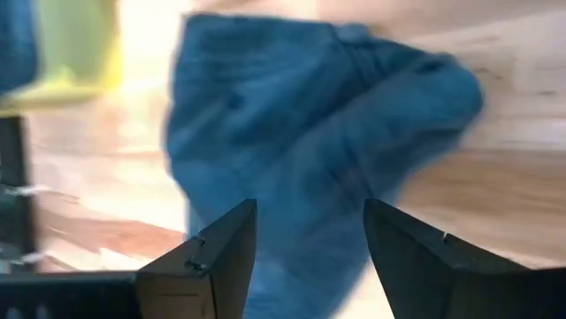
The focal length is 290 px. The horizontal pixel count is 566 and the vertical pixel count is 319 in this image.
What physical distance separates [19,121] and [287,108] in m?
0.51

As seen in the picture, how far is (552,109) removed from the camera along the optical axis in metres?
0.12

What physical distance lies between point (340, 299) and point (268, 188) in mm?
80

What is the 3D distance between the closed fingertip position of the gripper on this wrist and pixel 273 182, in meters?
0.06

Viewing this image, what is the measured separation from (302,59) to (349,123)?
0.05m

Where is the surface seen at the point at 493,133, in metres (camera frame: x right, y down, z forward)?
(0.094, -0.013, 0.131)

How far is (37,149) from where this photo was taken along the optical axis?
429 millimetres

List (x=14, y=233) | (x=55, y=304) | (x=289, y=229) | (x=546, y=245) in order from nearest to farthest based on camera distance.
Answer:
(x=55, y=304) < (x=546, y=245) < (x=289, y=229) < (x=14, y=233)

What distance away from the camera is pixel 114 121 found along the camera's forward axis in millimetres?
307

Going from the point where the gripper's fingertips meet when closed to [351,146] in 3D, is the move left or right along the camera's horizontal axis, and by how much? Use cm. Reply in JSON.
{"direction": "right", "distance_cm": 2.2}

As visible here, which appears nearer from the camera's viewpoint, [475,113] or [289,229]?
[475,113]

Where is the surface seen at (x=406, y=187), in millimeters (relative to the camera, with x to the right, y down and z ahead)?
(63, 14, 153)

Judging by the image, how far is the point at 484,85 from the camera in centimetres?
13.1

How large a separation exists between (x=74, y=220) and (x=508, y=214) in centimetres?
46.2

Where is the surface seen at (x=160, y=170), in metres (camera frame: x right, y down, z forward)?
(-0.120, 0.009, 0.269)

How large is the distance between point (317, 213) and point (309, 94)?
66 mm

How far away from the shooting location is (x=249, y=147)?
170mm

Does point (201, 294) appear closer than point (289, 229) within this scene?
Yes

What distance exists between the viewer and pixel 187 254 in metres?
0.06

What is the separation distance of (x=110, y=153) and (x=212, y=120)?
0.21 m

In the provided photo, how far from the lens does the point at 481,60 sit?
0.13 m

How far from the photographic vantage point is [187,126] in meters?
0.18

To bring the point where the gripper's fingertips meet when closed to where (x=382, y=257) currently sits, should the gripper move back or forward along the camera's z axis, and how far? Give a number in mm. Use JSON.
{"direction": "back", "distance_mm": 20}

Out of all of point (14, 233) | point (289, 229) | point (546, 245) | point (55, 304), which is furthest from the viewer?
point (14, 233)

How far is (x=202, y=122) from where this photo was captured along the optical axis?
0.581ft

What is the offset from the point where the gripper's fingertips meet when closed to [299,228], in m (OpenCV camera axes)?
(-0.004, 0.020, 0.056)

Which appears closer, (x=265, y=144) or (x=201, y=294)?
(x=201, y=294)
